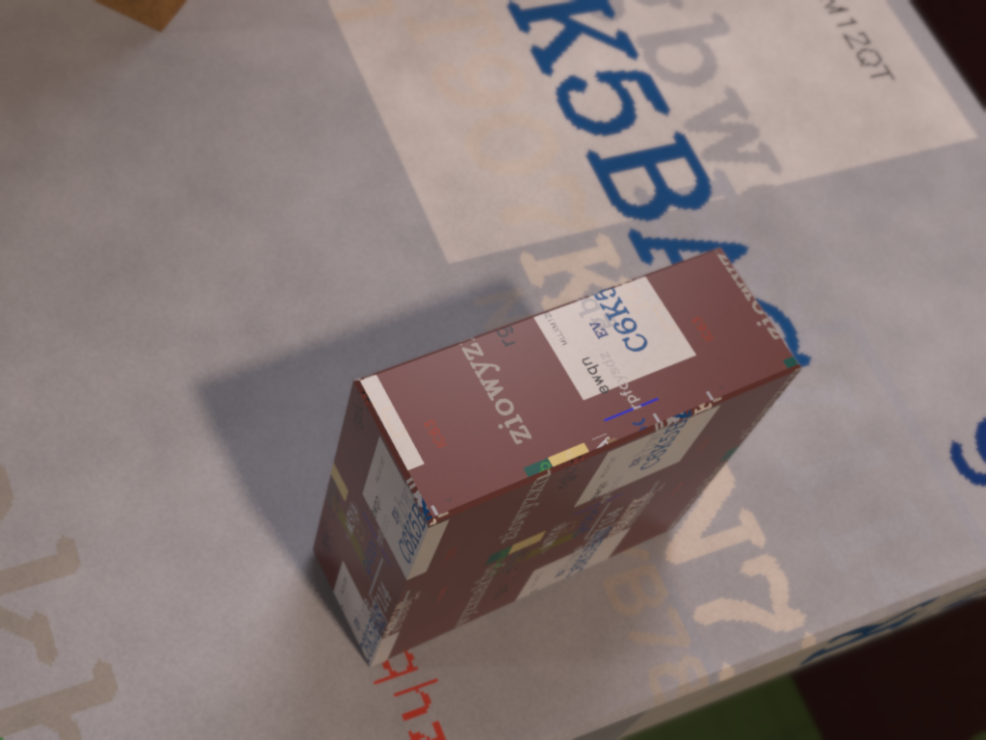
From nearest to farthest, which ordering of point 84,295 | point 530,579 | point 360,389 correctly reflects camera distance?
point 360,389 < point 530,579 < point 84,295

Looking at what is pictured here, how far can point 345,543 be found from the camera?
26.5cm

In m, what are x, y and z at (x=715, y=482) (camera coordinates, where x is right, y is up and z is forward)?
(0.052, -0.026, 0.319)

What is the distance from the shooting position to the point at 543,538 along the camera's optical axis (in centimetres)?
25.9

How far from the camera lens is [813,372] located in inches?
13.43

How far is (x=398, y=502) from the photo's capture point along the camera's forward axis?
0.227 metres

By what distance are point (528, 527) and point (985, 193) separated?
20.6 centimetres

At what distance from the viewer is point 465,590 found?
0.264m

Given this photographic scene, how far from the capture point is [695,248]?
13.90 inches

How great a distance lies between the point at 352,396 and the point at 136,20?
0.169 metres

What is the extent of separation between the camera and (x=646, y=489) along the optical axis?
0.267 meters

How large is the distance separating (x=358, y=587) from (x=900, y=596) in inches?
5.11

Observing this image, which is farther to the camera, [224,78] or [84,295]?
[224,78]

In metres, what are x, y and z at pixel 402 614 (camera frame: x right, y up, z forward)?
(-0.017, -0.046, 0.256)

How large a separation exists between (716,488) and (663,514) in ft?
0.100

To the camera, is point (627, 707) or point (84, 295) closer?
point (627, 707)

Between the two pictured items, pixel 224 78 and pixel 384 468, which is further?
pixel 224 78

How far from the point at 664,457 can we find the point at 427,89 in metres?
0.150

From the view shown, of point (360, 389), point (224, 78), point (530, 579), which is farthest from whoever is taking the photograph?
point (224, 78)

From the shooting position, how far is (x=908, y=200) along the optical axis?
37.7 centimetres

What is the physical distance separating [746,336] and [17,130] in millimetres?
187

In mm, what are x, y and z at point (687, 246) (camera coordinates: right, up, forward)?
(50, 32, 353)

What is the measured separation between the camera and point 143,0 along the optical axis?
0.345 m
